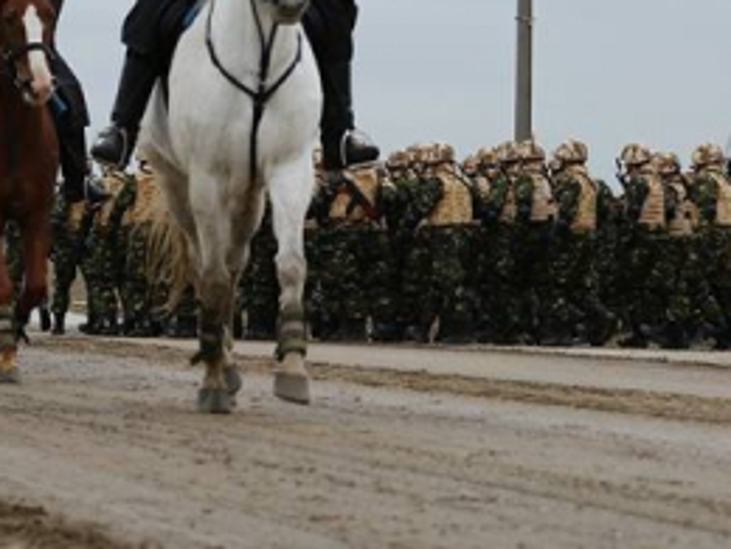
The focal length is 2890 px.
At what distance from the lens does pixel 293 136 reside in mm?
15460

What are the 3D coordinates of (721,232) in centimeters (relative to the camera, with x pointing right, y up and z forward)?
(363, 43, 2946)

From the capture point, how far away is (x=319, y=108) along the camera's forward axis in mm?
15658

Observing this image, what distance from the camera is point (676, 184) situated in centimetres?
2994

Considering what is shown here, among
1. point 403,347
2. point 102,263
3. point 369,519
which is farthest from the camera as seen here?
point 102,263

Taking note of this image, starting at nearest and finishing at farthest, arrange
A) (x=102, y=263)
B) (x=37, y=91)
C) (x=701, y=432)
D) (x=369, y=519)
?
(x=369, y=519) < (x=701, y=432) < (x=37, y=91) < (x=102, y=263)

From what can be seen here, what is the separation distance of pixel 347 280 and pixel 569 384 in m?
11.8

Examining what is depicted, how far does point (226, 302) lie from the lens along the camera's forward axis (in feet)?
51.4

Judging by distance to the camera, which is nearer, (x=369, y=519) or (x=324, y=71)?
(x=369, y=519)

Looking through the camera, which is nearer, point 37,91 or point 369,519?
point 369,519

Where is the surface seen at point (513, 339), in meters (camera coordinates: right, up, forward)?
(1.56, -0.68, 30.57)

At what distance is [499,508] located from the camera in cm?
958

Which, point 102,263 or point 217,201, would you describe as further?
point 102,263

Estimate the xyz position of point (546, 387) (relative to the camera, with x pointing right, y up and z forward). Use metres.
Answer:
(1.13, -0.70, 18.03)

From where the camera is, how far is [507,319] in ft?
100

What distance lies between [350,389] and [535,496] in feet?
25.1

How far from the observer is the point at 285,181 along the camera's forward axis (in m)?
15.5

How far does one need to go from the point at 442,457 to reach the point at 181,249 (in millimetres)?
6593

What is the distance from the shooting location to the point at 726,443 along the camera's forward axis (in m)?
13.1

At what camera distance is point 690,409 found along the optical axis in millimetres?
15699

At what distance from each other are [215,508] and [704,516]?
1598 millimetres

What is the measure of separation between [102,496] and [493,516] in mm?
1428

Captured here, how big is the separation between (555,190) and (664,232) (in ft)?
4.42
